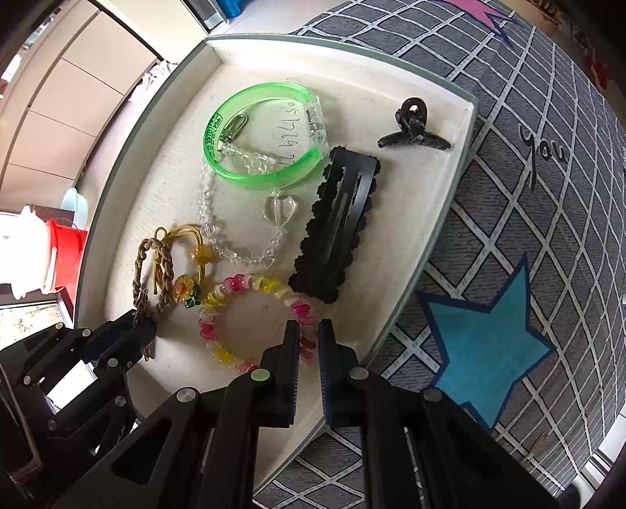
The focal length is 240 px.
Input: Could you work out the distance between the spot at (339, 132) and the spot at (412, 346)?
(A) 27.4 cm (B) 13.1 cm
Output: (B)
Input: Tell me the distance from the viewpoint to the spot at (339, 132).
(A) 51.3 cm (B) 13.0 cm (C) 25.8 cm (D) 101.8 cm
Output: (B)
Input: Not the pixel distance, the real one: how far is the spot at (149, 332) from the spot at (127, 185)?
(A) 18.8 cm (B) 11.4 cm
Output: (B)
